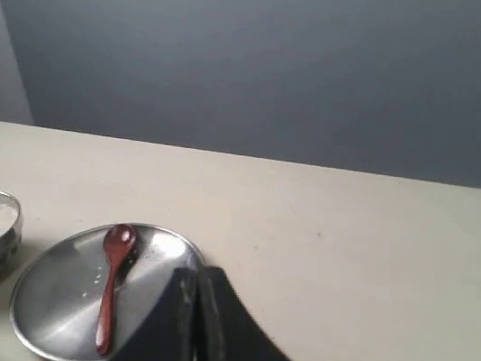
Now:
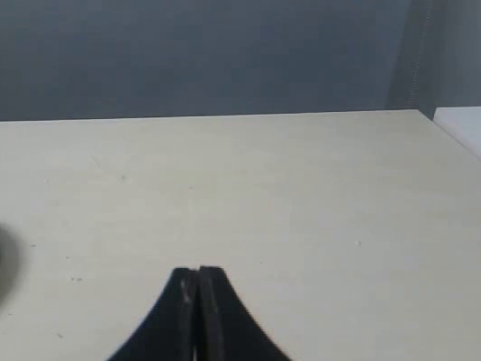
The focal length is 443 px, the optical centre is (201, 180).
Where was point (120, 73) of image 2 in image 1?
[325, 116]
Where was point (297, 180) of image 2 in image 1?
out of view
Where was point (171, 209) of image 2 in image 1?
[367, 285]
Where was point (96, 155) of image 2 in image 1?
[295, 204]
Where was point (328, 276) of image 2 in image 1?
out of view
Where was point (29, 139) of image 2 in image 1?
[236, 174]
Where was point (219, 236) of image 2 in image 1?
[419, 332]
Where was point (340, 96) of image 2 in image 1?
out of view
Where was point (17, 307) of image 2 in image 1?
hidden
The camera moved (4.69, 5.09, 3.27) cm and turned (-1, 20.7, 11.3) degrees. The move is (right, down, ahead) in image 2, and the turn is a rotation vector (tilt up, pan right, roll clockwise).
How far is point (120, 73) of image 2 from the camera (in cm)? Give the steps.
Match in image 1: (325, 116)
Lens distortion: small
Without the rotation = (325, 116) rotated by (1, -20.7, -11.3) degrees = (148, 103)
Parallax in y = 103 - 73 = 30 px
Pixels from centre = 103 - 180 = -77 px
Depth = (focal length × move down - pixels from centre × move ahead) / parallax = (443 × 5.09 - (-77) × 3.27) / 30 = (2254.87 - (-251.79)) / 30 = 2506.66 / 30 = 83.6 cm
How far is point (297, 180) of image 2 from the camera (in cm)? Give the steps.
Match in image 1: out of view, so can't triangulate
Depth ≈ 52.7 cm
